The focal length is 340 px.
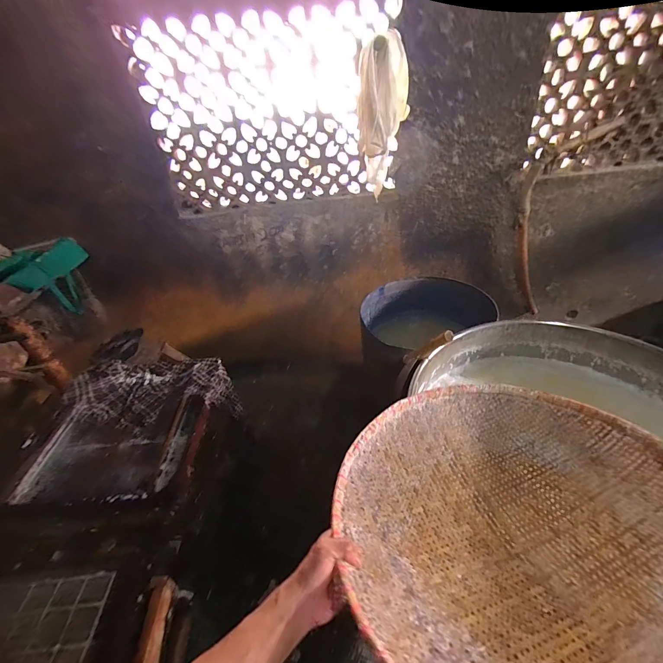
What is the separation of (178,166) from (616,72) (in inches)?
75.82

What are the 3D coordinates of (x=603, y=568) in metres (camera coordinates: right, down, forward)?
(0.379, 0.331, 0.469)

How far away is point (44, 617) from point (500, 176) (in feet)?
6.831

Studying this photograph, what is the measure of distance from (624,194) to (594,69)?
23.02 inches

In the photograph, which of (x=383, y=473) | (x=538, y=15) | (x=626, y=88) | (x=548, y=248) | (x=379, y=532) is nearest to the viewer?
(x=379, y=532)

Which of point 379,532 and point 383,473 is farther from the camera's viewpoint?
point 383,473

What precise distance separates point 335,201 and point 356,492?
148.8cm

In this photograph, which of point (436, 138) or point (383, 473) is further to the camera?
point (436, 138)

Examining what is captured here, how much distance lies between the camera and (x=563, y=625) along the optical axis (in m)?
0.419

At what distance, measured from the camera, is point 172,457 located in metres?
0.979

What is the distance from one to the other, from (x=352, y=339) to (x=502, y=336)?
1.044 metres

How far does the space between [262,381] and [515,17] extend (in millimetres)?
2019

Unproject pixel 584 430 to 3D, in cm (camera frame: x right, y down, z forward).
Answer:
(48.5, 19.0, 64.4)

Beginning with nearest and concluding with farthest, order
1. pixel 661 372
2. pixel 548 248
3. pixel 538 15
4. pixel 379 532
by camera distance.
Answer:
pixel 379 532 < pixel 661 372 < pixel 538 15 < pixel 548 248

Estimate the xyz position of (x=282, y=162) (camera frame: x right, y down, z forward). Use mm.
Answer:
(-232, -795, 1584)

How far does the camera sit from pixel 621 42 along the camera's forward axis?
4.296 ft

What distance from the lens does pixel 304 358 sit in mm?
2129

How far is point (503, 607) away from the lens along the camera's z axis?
44.2 centimetres

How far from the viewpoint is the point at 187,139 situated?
148.2 centimetres

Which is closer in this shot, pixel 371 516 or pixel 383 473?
pixel 371 516

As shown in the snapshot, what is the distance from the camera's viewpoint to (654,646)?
0.380m

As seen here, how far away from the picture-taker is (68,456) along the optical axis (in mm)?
1011

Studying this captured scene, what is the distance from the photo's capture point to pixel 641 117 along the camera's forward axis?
146.1 cm
